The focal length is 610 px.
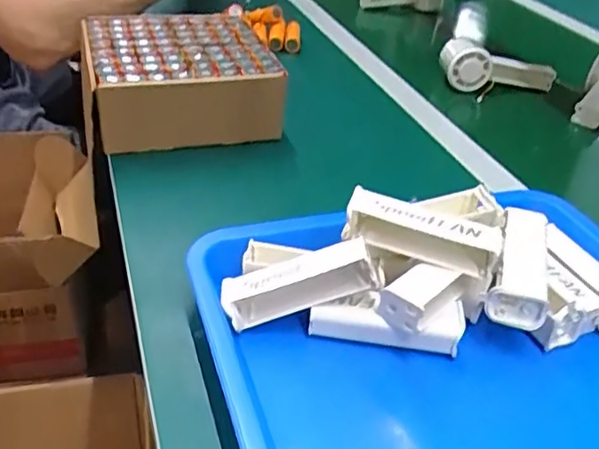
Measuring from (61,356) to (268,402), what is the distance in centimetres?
55.2

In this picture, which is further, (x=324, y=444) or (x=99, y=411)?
(x=99, y=411)

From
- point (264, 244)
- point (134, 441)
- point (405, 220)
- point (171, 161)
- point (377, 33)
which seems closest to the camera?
point (405, 220)

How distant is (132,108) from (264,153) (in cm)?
14.5

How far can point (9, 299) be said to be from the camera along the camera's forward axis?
791 mm

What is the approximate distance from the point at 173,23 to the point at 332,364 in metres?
0.508

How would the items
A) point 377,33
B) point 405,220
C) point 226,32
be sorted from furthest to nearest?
1. point 377,33
2. point 226,32
3. point 405,220

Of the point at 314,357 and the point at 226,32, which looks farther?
the point at 226,32

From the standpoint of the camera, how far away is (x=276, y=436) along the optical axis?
43.3 cm

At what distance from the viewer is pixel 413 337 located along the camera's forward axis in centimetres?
40.5

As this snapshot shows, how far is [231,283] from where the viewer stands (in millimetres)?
421

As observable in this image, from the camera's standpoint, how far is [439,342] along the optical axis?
1.331 feet

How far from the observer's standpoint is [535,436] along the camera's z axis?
0.431 metres

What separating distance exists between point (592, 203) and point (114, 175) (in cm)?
88.7

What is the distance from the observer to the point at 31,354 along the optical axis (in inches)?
34.34

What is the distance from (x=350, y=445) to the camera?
1.397 feet

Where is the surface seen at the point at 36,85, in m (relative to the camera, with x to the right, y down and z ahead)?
(-0.545, -0.288, 1.277)

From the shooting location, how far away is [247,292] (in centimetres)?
40.9

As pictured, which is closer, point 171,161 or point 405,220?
point 405,220

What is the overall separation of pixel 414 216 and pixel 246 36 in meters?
0.399

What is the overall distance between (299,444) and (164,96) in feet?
1.174

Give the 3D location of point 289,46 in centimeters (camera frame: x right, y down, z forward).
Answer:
(-1.5, -26.3, 91.1)

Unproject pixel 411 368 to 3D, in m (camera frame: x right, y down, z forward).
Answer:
(0.076, 0.097, 0.413)
